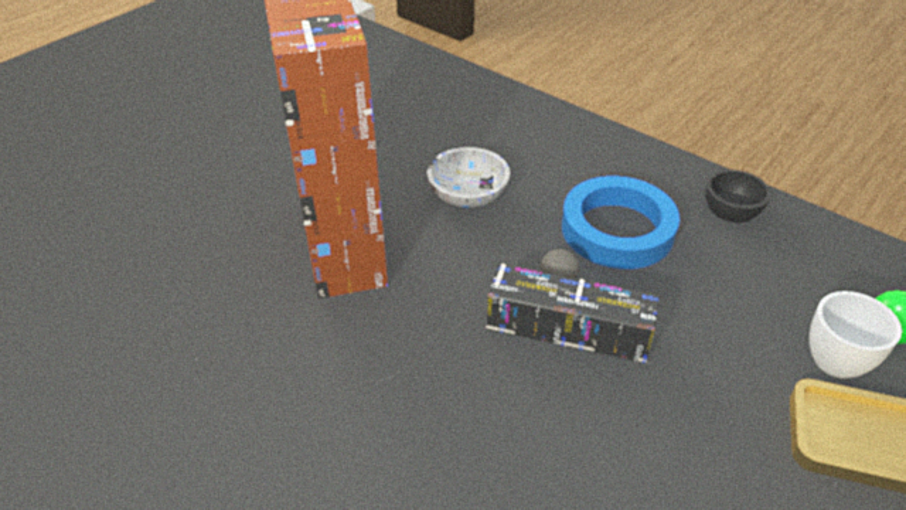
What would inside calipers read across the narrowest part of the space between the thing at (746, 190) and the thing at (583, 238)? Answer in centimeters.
4.1

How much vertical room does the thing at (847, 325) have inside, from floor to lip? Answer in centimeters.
4.6

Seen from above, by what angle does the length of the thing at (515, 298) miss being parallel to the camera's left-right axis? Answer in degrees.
16

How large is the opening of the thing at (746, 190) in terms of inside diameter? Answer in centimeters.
5.3

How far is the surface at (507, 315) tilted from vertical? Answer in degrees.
0

